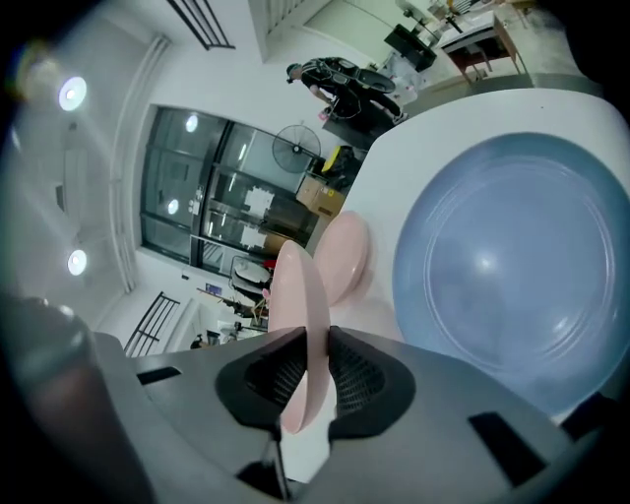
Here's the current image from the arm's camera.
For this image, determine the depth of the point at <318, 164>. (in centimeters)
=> The camera is 290.7 cm from the point at <318, 164>.
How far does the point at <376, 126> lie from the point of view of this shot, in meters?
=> Depth: 1.818 m.
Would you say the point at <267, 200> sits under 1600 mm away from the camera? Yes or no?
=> no
